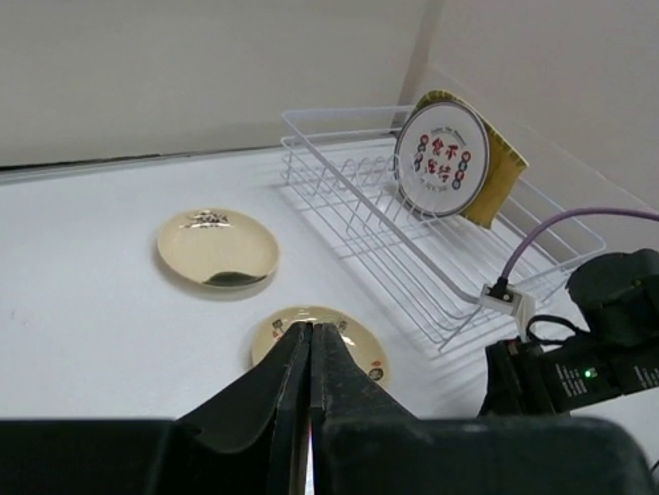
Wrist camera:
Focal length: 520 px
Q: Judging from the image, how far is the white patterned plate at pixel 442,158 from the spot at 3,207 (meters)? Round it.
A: around 0.61 m
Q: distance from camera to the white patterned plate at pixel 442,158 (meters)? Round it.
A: around 0.82 m
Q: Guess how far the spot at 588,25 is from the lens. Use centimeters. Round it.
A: around 79 cm
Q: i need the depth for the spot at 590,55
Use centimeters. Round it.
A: around 80 cm
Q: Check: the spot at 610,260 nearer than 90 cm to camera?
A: yep
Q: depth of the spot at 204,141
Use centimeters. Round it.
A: around 86 cm
